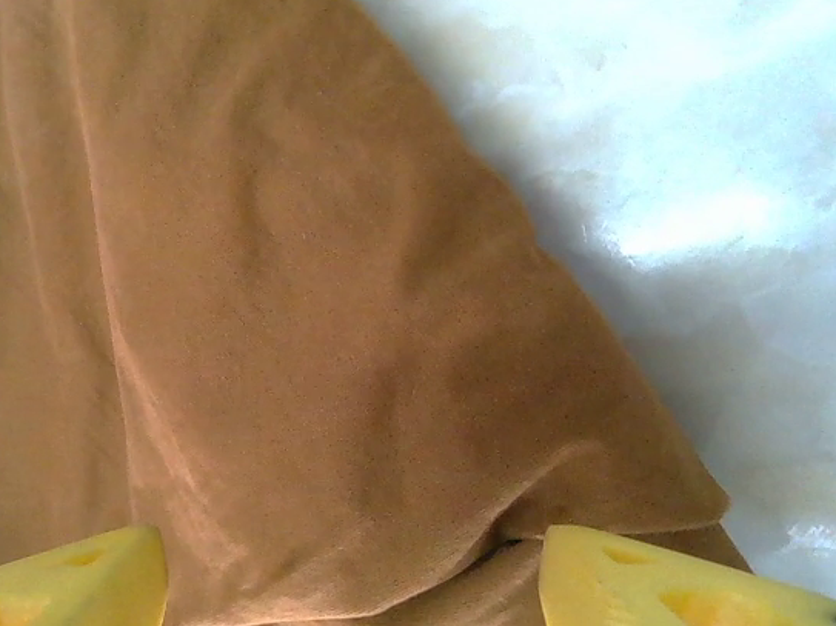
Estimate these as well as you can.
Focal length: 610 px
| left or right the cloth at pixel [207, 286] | Left. |
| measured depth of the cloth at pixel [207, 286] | 177 mm. |
